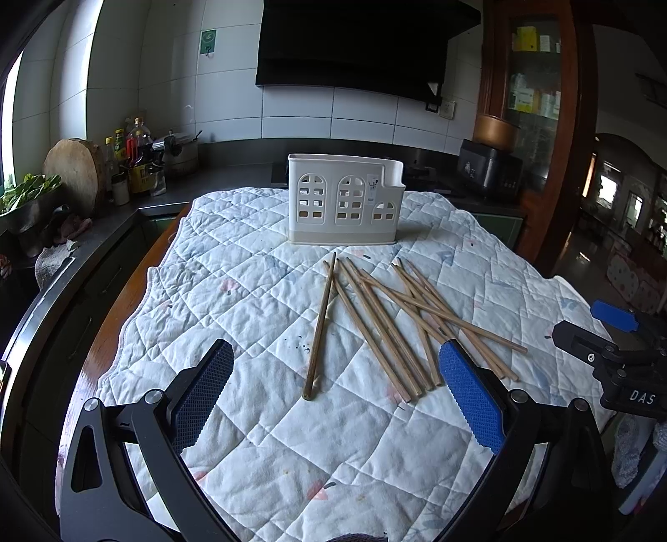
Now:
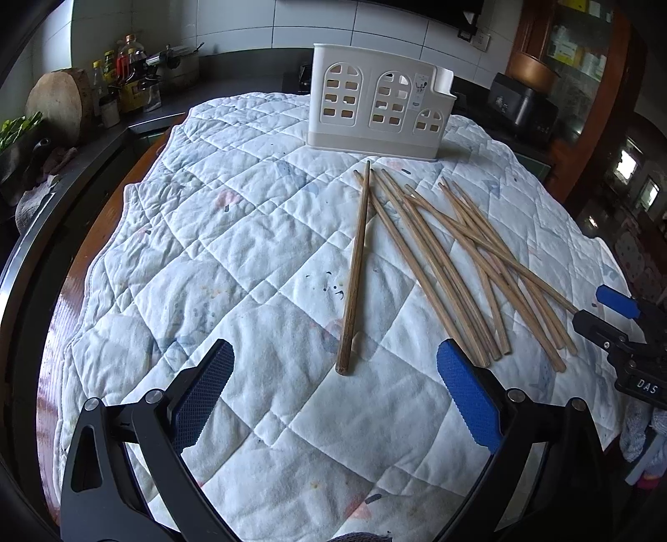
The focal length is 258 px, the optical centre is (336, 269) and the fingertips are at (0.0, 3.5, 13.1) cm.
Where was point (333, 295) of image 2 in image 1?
[302, 351]
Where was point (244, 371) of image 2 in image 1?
[242, 397]
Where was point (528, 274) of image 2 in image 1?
[467, 326]
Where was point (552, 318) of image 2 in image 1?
[491, 356]
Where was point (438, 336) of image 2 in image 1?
[379, 376]
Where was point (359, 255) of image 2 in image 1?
[321, 324]
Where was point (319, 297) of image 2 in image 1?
[293, 352]
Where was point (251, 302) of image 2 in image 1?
[247, 356]
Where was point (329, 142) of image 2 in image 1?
[306, 238]
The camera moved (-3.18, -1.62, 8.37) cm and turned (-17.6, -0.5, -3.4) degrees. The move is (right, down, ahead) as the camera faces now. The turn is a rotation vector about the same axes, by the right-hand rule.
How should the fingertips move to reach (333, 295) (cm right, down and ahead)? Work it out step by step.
Match in image 1: (302, 351)
Lens distortion: too large to triangulate
Depth ≈ 17.5 cm
Right of the camera = (x - centre x) × depth / focal length = (333 - 336) × 17.5 / 258 = -0.2 cm
Down from the camera = (y - centre y) × depth / focal length = (295 - 269) × 17.5 / 258 = 1.8 cm
Offset = (right, down, depth) - fingertips = (-0.2, 1.8, 17.5) - (0.0, 3.5, 13.1) = (-0.2, -1.7, 4.4) cm
Between the fingers? no
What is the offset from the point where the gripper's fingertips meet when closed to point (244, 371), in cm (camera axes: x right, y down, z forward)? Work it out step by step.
Match in image 1: (242, 397)
Lens distortion: too large to triangulate
Depth ≈ 13.6 cm
Right of the camera ≈ -5.4 cm
Down from the camera ≈ 6.0 cm
Offset = (right, down, depth) - fingertips = (-5.4, 6.0, 13.6) - (0.0, 3.5, 13.1) = (-5.4, 2.5, 0.5) cm
Between the fingers? no
